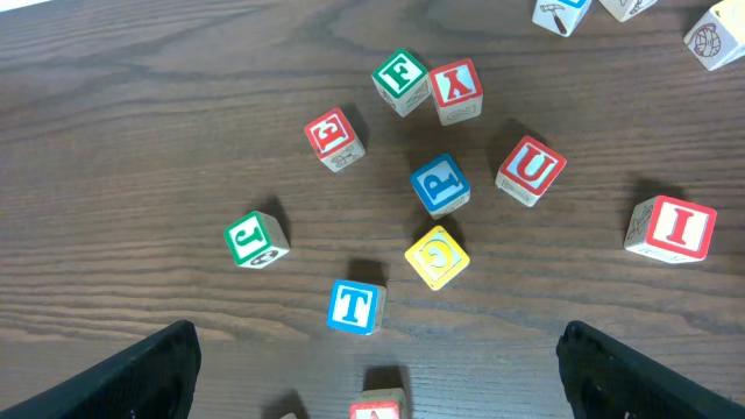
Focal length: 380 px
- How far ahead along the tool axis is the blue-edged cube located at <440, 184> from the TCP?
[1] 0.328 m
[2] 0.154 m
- 2
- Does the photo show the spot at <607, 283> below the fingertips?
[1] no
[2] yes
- 1
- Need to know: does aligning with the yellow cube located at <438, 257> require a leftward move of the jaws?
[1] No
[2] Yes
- 1
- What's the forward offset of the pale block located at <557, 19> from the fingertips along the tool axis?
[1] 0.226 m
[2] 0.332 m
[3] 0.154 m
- 1
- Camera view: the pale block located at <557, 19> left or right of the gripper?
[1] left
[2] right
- 2
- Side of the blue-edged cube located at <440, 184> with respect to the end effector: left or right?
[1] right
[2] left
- 1
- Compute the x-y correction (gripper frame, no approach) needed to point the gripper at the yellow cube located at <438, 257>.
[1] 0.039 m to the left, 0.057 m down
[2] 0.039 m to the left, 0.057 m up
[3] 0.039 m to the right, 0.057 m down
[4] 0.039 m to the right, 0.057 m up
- 3
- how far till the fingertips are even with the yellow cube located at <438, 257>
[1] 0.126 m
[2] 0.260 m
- 1
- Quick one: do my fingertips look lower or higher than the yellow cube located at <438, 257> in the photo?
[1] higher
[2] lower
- 2
